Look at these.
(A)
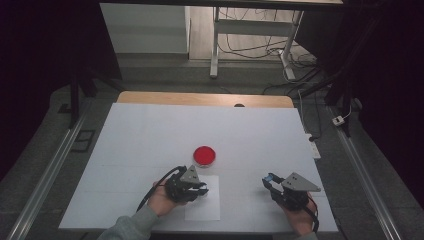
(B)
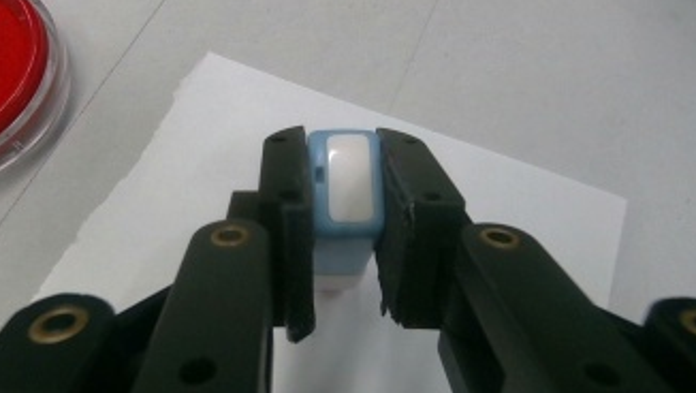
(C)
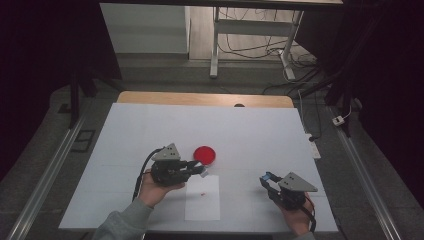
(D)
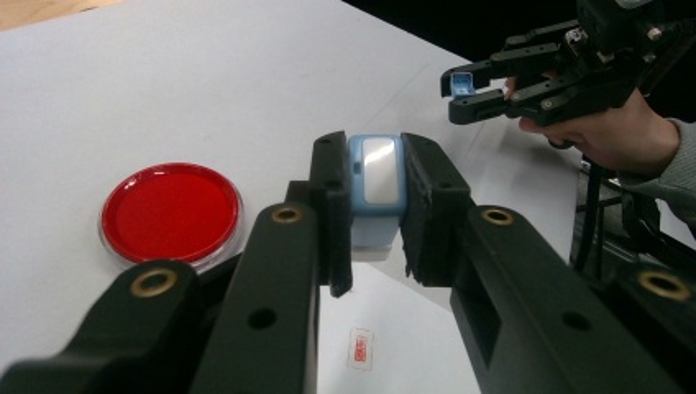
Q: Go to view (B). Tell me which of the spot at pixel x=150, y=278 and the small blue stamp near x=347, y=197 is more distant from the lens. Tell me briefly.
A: That's the spot at pixel x=150, y=278.
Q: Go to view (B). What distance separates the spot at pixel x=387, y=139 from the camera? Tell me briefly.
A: It's about 4.3 inches away.
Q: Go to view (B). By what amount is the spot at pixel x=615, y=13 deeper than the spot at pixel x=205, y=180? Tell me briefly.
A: Roughly 1.9 inches farther from the camera.
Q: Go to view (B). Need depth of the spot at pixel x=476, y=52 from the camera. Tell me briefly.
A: I'd estimate 6.7 inches.
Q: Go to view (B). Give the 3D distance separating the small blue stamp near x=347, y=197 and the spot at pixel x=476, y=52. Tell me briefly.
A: Close to 3.9 inches.
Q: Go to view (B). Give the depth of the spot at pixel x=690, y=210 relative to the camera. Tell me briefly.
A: About 6.1 inches from the camera.
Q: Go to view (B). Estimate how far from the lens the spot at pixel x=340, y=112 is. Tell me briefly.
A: It's roughly 6.1 inches from the lens.
